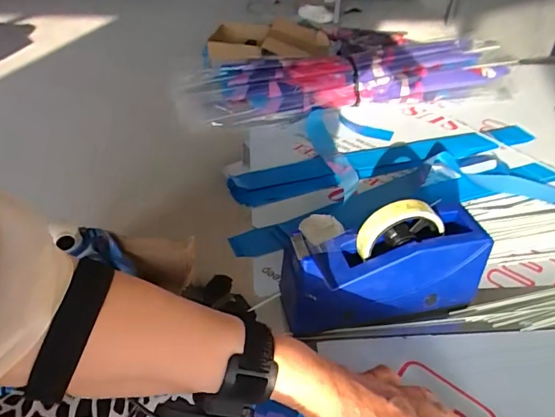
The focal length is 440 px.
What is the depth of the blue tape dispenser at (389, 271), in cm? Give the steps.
Opposite edges: (280, 290), (492, 247)
Physical span: about 22.4 cm
Apparent span = sqrt((492 - 280)^2 + (290 - 247)^2) = 216 px
Distance = focal length * physical span / apparent span = 440 * 22.4 / 216 = 45.6 cm
